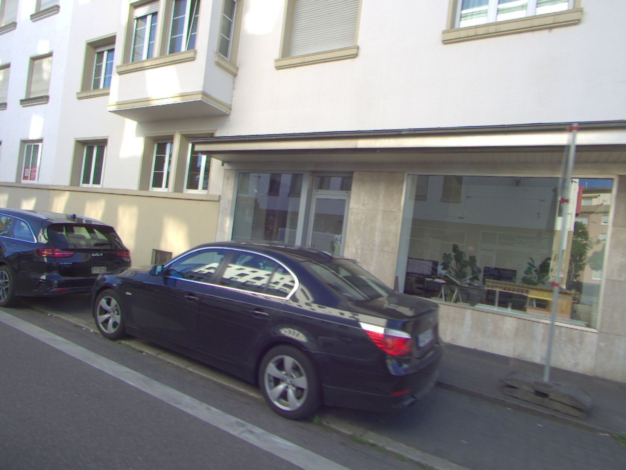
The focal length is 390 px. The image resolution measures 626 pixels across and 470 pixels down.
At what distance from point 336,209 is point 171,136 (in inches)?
227

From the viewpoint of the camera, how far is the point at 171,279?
4385 mm

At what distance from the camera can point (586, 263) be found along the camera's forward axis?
10259mm

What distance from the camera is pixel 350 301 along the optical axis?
3560 millimetres

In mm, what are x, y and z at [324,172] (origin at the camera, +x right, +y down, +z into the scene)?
(238, -1238, 8061)

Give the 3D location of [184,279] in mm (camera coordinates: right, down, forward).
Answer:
(-1511, 506, 4500)

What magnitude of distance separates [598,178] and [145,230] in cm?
1010

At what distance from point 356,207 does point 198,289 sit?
4133 mm

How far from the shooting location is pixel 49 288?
5.52 meters

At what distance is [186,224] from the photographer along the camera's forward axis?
9.83m

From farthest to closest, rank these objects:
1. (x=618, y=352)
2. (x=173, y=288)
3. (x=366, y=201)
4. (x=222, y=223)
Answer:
(x=222, y=223) → (x=366, y=201) → (x=618, y=352) → (x=173, y=288)

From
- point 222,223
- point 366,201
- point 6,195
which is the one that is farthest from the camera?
point 6,195

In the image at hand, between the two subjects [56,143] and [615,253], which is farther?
[56,143]

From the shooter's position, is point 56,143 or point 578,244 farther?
point 56,143

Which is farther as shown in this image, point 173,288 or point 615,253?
point 615,253

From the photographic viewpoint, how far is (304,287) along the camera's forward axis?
363 cm

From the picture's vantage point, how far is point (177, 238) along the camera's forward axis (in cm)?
1002

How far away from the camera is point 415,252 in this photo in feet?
39.1

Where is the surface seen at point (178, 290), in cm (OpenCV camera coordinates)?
(-159, 63, 451)

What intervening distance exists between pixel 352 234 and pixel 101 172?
11.3 metres

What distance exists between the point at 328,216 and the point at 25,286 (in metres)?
9.35

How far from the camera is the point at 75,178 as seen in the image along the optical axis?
12.9 meters

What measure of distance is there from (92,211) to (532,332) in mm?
12078
